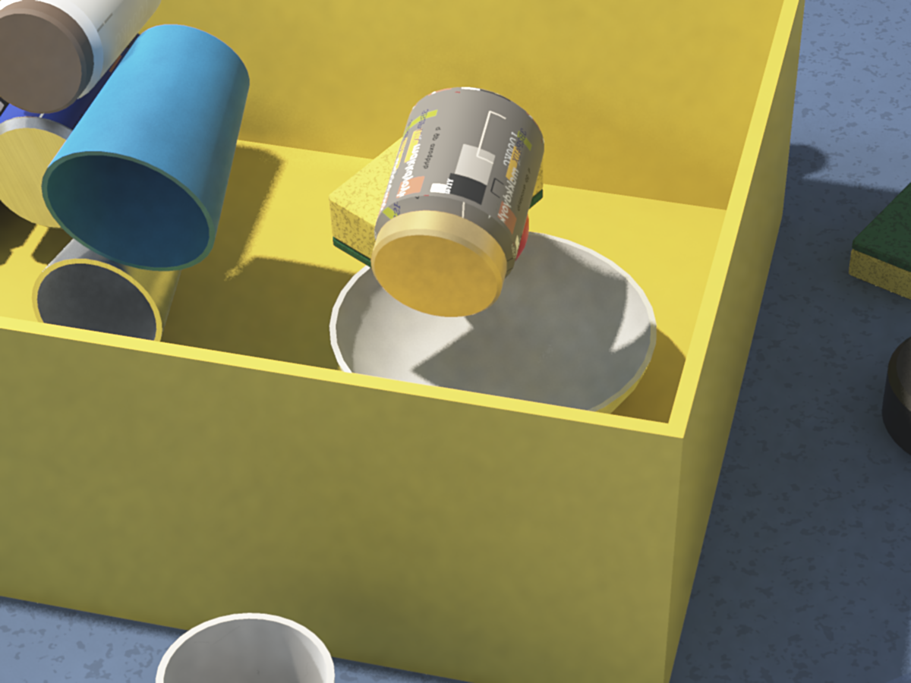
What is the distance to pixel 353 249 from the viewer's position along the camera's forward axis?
123.0cm

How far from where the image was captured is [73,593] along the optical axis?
1158mm

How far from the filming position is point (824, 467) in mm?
1244

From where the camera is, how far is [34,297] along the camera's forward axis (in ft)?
4.20

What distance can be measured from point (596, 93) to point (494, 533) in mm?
395

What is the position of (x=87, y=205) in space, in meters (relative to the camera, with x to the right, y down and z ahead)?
(-0.190, -0.070, 1.256)

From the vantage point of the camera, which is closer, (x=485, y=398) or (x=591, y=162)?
(x=485, y=398)

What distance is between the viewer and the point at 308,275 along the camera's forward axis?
1363 mm

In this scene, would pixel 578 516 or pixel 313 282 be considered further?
pixel 313 282

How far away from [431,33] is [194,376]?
0.40m

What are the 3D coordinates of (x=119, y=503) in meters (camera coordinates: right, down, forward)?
(-0.153, 0.074, 1.111)

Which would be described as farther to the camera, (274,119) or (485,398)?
(274,119)

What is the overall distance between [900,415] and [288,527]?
0.34m

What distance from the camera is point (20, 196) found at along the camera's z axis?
133.7 cm

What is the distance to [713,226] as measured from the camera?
1399 millimetres

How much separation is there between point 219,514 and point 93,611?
10.4 centimetres

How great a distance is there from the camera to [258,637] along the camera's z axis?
41.44 inches

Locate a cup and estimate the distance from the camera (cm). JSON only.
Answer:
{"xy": [164, 130], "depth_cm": 120.0}
